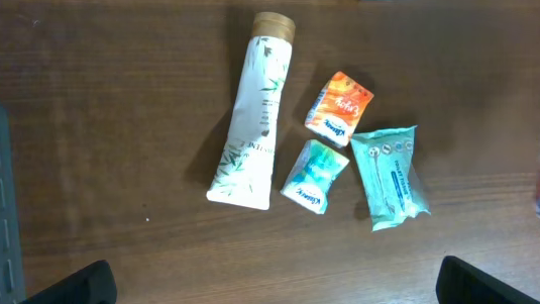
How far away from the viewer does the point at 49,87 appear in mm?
352

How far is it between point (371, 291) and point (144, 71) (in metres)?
0.378

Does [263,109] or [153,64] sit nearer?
[263,109]

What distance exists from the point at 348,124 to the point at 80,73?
0.992ft

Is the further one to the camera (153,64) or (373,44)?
(373,44)

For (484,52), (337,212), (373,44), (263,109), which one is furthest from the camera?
(484,52)

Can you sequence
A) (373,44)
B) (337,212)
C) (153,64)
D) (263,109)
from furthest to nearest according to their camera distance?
(373,44), (337,212), (153,64), (263,109)

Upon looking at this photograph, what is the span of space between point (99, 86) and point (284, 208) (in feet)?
0.809

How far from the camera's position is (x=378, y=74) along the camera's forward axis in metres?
0.426

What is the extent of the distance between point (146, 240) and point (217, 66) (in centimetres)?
21.2

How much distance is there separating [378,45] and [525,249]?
35.8 centimetres

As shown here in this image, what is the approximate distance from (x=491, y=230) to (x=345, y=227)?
0.218 m

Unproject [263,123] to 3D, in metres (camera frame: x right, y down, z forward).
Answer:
(-0.006, -0.030, 0.348)

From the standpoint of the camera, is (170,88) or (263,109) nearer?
(263,109)

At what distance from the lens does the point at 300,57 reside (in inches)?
16.05

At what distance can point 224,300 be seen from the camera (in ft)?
1.206

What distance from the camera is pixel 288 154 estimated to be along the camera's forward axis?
0.395m

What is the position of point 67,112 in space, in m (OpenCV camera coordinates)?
(-0.216, -0.042, 0.353)

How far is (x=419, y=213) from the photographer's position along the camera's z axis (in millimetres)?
422

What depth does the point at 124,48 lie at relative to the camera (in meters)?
0.369

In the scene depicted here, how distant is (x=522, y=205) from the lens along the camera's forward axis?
0.454 metres

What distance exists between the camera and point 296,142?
0.398 m

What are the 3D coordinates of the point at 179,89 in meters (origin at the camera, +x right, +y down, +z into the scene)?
(-0.103, -0.071, 0.377)
